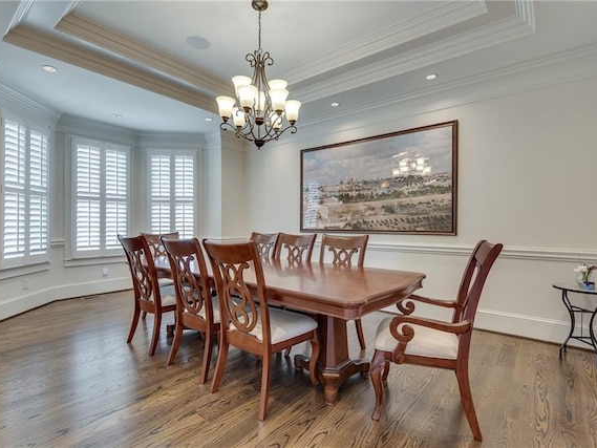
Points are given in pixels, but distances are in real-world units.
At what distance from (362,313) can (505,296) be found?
244 cm

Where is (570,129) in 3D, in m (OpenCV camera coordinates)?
(2.48, -0.86, 3.02)

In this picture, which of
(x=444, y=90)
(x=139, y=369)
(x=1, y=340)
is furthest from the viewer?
(x=444, y=90)

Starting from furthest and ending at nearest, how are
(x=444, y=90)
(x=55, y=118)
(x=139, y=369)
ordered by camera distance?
(x=55, y=118), (x=444, y=90), (x=139, y=369)

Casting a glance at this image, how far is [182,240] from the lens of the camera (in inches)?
88.2

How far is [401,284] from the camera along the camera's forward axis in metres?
2.01

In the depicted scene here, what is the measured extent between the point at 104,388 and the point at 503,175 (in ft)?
12.9

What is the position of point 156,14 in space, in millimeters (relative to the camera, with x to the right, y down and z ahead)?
(-1223, -1808, 2729)

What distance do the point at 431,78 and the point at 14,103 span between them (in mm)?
4795

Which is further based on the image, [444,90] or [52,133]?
[52,133]

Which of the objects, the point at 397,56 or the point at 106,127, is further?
the point at 106,127

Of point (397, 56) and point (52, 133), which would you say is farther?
point (52, 133)

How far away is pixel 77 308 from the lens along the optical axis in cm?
407

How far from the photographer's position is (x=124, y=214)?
5226 mm

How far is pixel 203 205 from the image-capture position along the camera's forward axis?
5.72 metres

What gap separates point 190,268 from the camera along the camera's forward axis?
2420 mm

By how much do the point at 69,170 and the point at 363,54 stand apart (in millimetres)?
4352

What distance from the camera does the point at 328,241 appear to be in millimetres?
3193

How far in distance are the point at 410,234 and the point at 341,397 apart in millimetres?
2320

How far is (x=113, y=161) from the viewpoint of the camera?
5.12 meters

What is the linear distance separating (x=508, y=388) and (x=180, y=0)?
149 inches

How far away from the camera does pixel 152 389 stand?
214cm

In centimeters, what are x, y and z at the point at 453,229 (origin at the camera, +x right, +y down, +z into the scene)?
(170, 6, 359)
